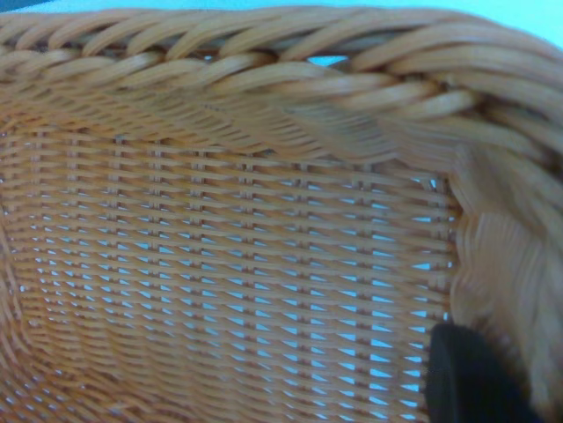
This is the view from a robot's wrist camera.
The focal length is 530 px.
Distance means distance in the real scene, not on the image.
Measure the straight-line distance from the spot at (x=441, y=352) to the spot at (x=472, y=359).

about 0.011 meters

what depth is the spot at (x=504, y=393) at

about 0.093 meters

Camera-to-spot at (x=472, y=359) range?

about 0.104 meters

What is the distance between the camera and the spot at (x=441, y=352)?

about 0.115 meters

